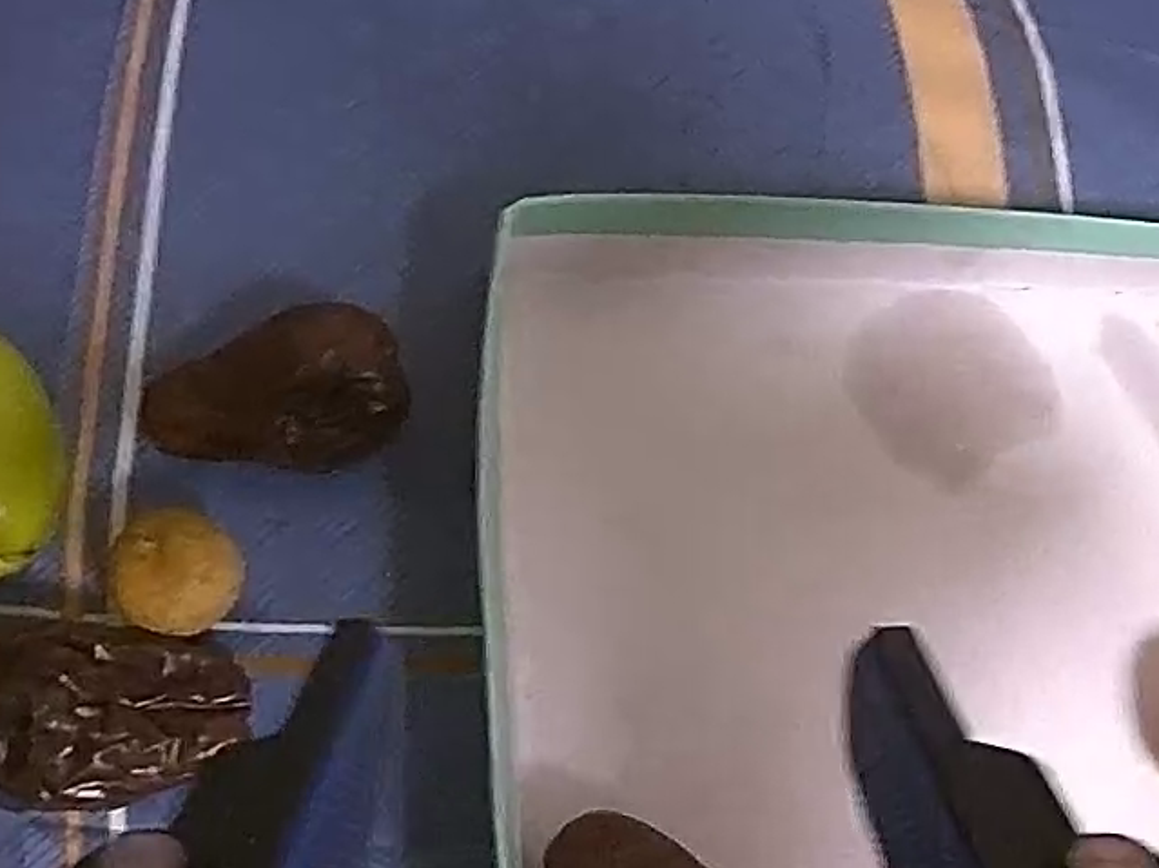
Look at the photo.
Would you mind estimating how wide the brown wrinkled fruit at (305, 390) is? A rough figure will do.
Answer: ~3 cm
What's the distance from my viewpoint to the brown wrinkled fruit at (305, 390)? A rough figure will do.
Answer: ~21 cm
